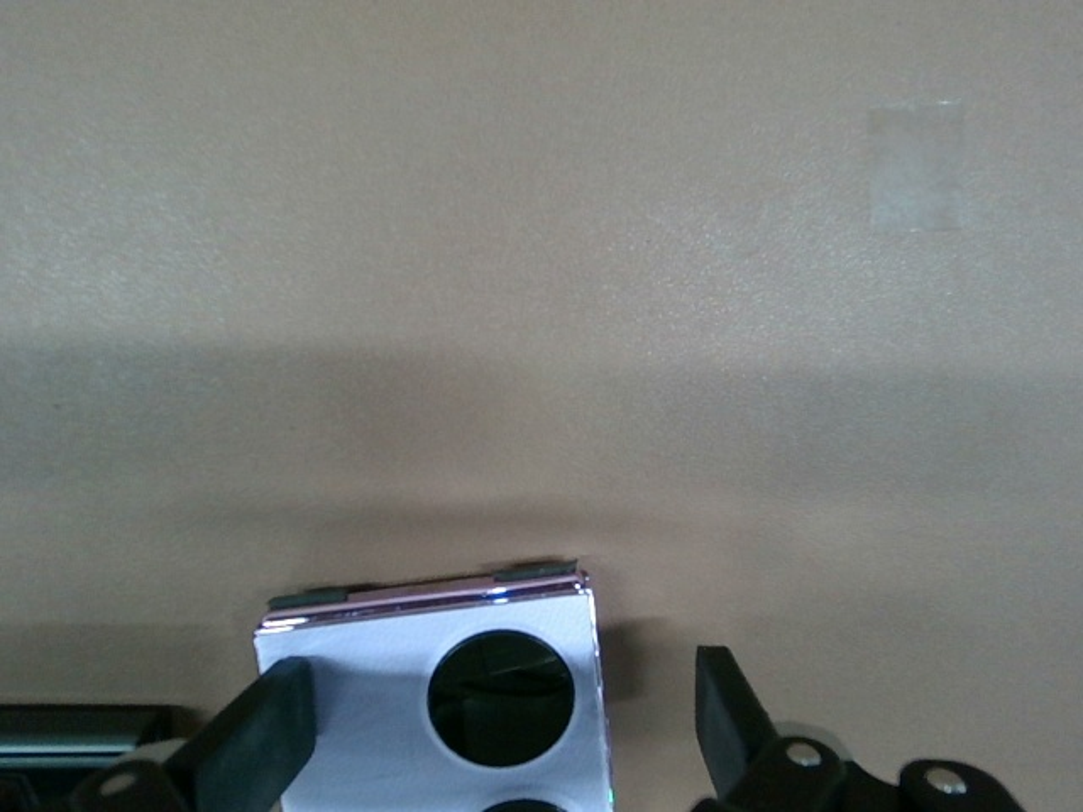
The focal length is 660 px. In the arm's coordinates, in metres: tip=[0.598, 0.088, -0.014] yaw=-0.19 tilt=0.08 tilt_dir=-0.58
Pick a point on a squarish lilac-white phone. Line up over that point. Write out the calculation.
Squarish lilac-white phone: pixel (449, 685)
Where the gripper would land: (505, 661)
Offset right in the picture: about -0.012 m
Offset up in the picture: about 0.005 m, after correcting for the viewing angle (in raw pixels, the point is below the landing spot)
Picture right, in the arm's axes = (cos(yaw), sin(yaw)) = (cos(-0.19), sin(-0.19)) = (0.982, -0.189)
Picture up, in the arm's axes = (-sin(yaw), cos(yaw)) = (0.189, 0.982)
Move = offset right * picture right + offset up * picture up = -0.012 * (0.982, -0.189) + 0.005 * (0.189, 0.982) = (-0.011, 0.007) m
New position = tip + move = (0.598, 0.088) + (-0.011, 0.007) = (0.587, 0.095) m
Distance to move = sqrt((-0.011)^2 + 0.007^2) = 0.013 m
Already lined up (within 0.02 m)? 0.013 < 0.02, so yes
